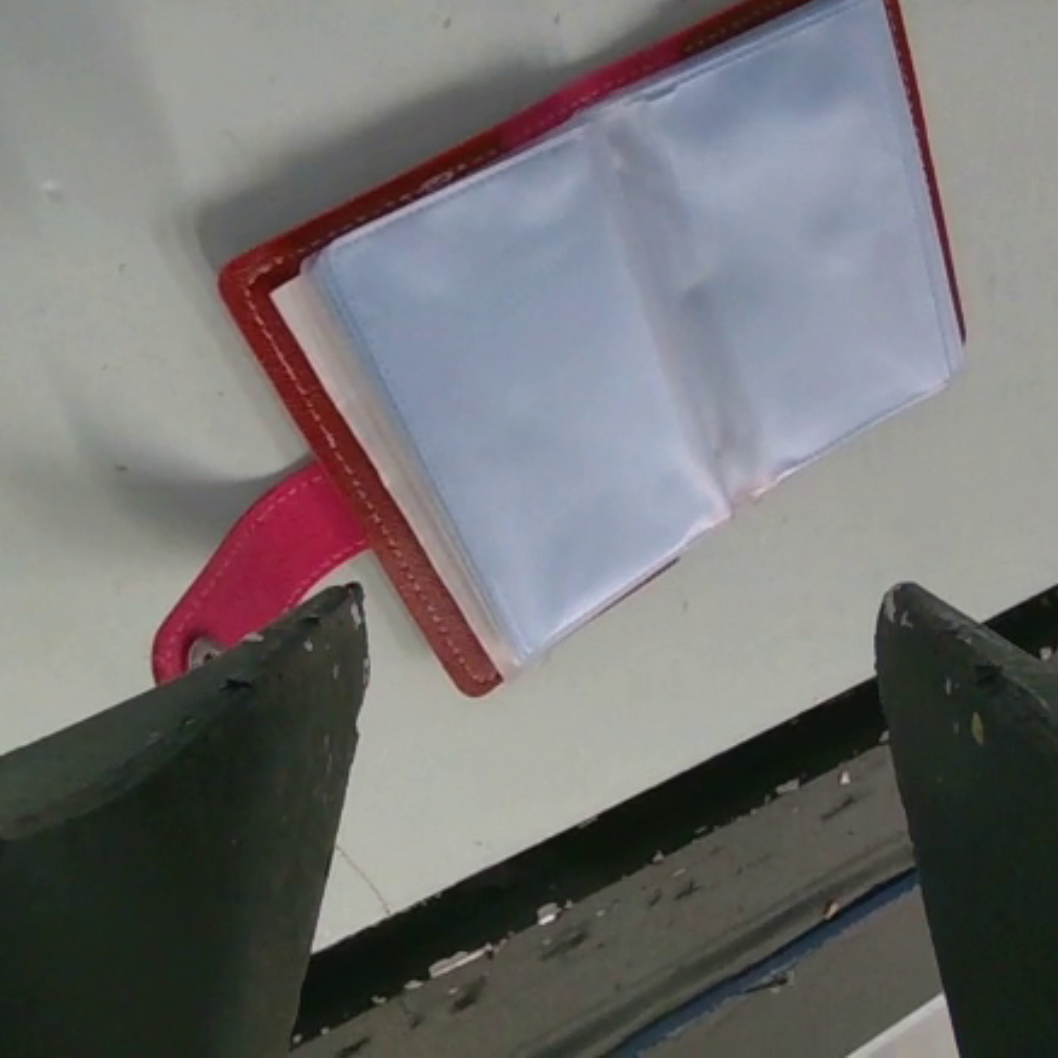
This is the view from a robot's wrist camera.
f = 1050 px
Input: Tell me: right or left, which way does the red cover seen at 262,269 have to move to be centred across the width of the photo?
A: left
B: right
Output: B: right
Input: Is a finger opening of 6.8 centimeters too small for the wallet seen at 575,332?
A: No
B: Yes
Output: B: Yes
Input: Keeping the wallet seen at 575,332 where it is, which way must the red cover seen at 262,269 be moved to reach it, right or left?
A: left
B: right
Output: B: right
